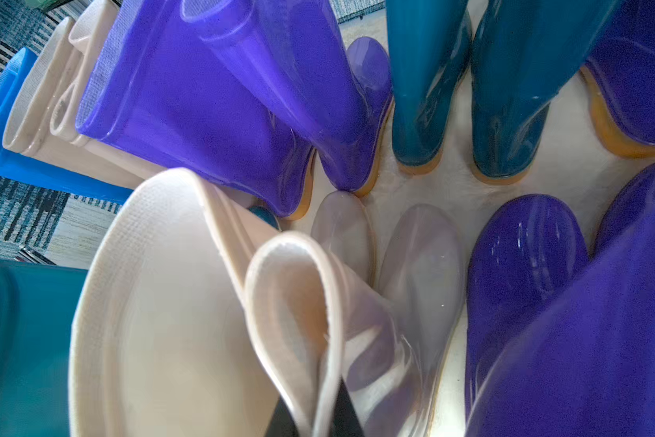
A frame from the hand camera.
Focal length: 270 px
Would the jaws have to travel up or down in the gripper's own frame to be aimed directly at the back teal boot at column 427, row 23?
Up.
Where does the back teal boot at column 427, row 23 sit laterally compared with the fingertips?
Right: 6.6 centimeters.
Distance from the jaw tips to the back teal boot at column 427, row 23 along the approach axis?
13.3 centimeters.
